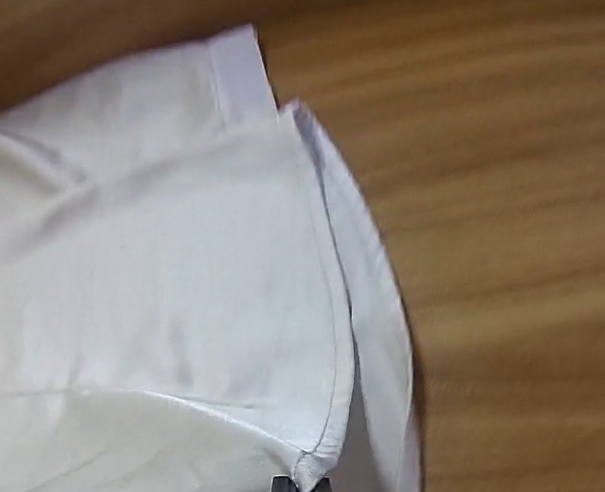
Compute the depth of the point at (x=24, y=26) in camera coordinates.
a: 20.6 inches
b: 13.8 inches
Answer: b
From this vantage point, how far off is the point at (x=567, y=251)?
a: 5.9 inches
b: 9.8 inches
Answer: b
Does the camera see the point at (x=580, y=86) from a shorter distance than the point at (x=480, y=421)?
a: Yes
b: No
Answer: b
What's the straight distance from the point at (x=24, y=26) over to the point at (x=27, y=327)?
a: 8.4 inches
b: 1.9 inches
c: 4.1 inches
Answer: a
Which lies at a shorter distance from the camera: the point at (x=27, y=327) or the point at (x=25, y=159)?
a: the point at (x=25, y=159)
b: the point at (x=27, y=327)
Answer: b
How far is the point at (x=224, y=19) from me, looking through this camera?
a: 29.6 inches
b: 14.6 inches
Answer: b
